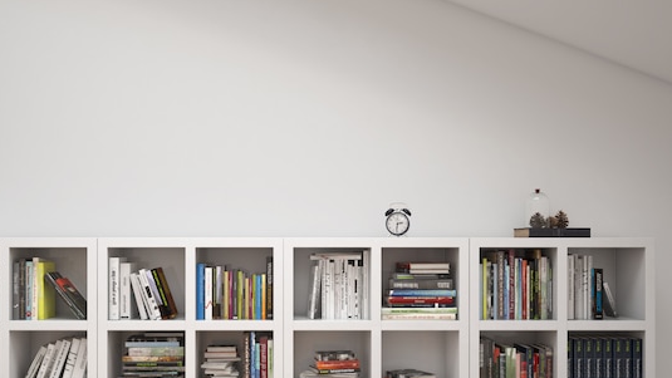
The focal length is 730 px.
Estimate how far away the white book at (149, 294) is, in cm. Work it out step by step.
Edge pixels: (142, 268), (157, 319)
Actual size ≈ 24.5 cm
Apparent size = √((157 - 142)² + (319 - 268)²) = 53 px
Distance from the camera = focal length · actual size / apparent size = 730 · 24.5 / 53 = 337.5 cm
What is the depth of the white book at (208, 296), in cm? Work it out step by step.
Edge pixels: (209, 266), (208, 320)
Actual size ≈ 24.4 cm
Apparent size = √((209 - 208)² + (320 - 266)²) = 54 px
Distance from the camera = focal length · actual size / apparent size = 730 · 24.4 / 54 = 329.9 cm
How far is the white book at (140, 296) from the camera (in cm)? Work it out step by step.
Edge pixels: (132, 273), (146, 319)
Actual size ≈ 22.6 cm
Apparent size = √((146 - 132)² + (319 - 273)²) = 48 px
Distance from the camera = focal length · actual size / apparent size = 730 · 22.6 / 48 = 343.7 cm
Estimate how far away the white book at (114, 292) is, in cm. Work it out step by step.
Edge pixels: (114, 256), (114, 320)
Actual size ≈ 29.1 cm
Apparent size = 320 - 256 = 64 px
Distance from the camera = focal length · actual size / apparent size = 730 · 29.1 / 64 = 331.9 cm
